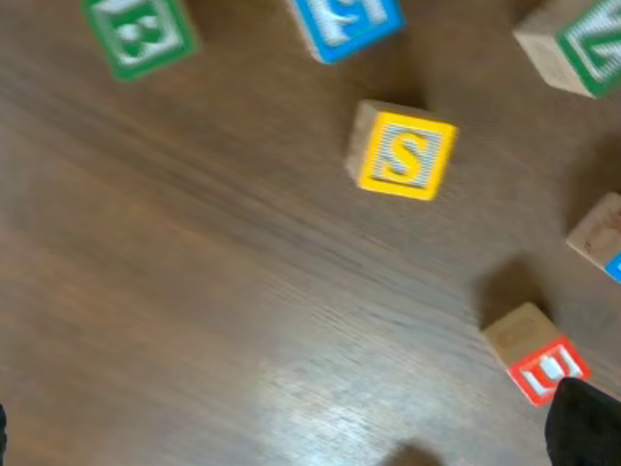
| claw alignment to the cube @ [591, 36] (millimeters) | right: 116 and up: 56 |
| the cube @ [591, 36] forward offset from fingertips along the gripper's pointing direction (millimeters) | 122 |
